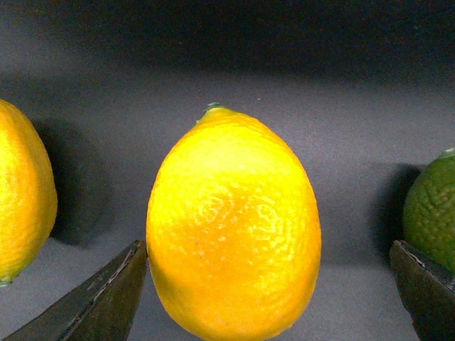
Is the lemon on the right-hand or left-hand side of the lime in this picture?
left
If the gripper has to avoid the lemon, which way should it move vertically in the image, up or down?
down
